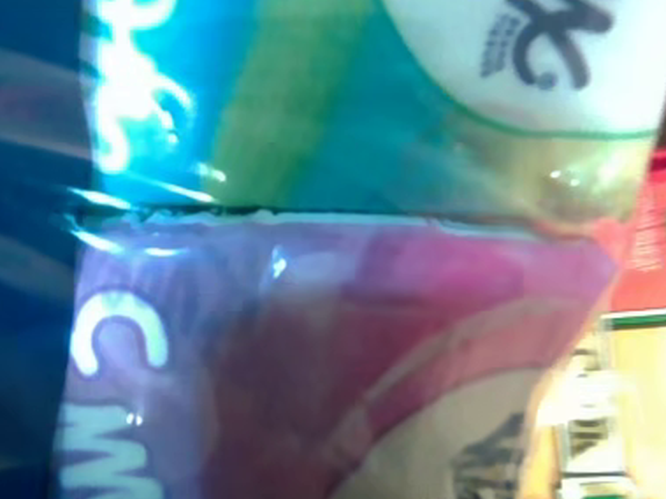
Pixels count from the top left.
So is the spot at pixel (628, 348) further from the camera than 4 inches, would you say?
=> Yes
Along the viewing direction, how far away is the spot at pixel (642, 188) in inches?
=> 7.8 inches
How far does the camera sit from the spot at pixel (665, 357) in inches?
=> 7.8 inches
